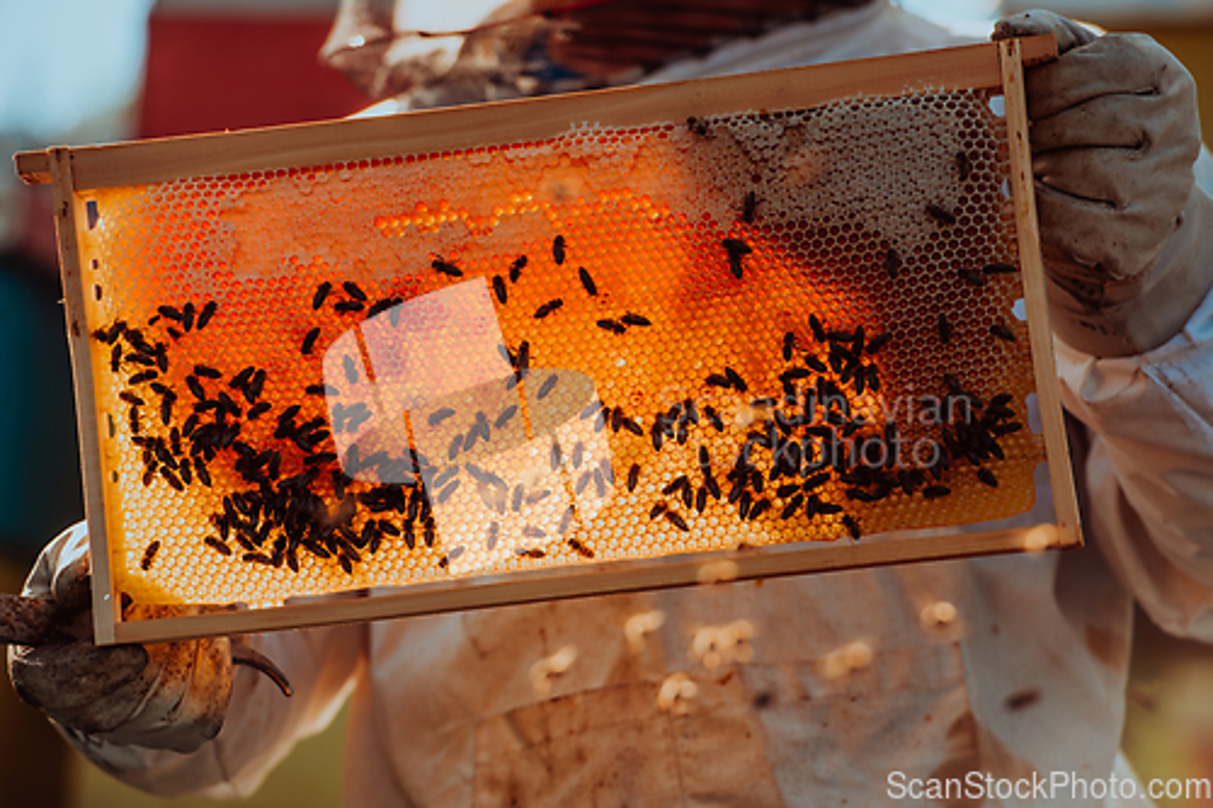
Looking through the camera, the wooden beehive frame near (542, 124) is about 42 centimeters away.
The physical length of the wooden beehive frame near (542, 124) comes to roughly 45 centimeters.
